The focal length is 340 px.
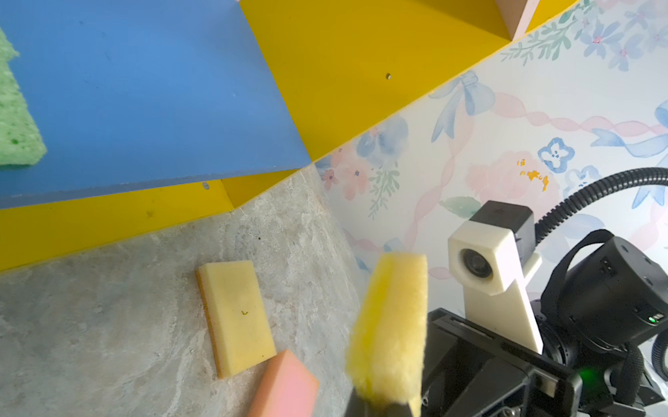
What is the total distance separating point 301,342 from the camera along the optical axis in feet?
1.64

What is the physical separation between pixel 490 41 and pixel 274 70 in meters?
0.25

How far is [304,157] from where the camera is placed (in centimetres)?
41.0

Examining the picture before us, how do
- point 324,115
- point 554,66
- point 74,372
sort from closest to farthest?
point 74,372, point 324,115, point 554,66

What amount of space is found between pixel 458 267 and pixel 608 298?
108 mm

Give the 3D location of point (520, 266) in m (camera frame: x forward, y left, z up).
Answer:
(0.175, -0.105, -0.030)

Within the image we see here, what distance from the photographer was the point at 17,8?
0.669 ft

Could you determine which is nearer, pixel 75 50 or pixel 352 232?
pixel 75 50

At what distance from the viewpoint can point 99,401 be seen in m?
0.29

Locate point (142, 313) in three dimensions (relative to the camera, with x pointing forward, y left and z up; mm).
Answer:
(339, 175, -92)

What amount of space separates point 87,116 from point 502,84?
0.68m

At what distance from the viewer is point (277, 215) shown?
571mm

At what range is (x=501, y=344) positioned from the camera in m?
0.19

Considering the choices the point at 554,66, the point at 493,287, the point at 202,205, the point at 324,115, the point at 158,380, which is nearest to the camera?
the point at 493,287

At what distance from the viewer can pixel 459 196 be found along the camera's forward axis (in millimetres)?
700

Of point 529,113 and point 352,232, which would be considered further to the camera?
point 352,232

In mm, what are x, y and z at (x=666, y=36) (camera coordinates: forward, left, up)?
(515, -580, 281)

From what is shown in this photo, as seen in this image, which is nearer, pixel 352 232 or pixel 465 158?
pixel 465 158

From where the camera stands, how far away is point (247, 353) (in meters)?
0.39

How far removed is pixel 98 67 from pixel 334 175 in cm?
62.1

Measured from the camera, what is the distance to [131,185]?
8.63 inches

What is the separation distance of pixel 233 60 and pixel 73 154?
20.7 centimetres

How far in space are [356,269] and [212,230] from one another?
36.1 centimetres
